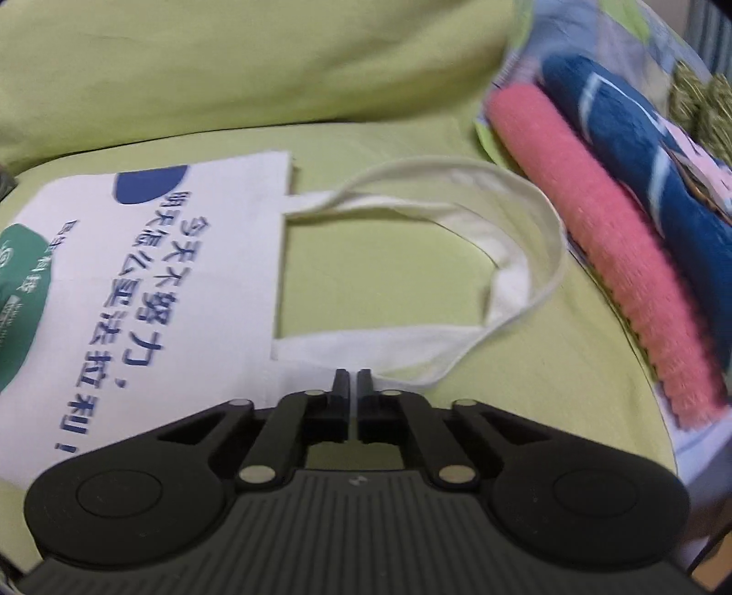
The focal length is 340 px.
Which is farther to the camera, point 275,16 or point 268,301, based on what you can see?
point 275,16

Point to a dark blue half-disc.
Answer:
[151, 183]

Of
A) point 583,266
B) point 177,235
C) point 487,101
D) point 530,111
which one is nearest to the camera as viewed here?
point 177,235

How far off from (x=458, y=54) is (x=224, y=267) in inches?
15.93

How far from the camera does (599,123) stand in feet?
0.859

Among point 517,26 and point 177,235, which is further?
point 517,26

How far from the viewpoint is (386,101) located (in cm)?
42.5

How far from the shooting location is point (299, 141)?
0.397 m

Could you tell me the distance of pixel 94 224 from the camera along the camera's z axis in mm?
233

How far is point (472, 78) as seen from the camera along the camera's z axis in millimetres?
399

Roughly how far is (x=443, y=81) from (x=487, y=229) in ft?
0.996

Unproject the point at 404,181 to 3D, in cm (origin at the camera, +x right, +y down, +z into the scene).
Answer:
(3.2, -7.9, 23.4)

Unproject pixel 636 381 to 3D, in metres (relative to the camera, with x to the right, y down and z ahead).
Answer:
(0.232, 0.074, 0.208)

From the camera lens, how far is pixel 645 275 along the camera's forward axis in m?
0.208

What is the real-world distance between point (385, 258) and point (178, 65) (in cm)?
37.6

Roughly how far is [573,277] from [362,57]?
357 mm

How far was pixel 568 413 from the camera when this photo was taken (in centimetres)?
18.3

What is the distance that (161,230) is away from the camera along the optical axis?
8.89 inches
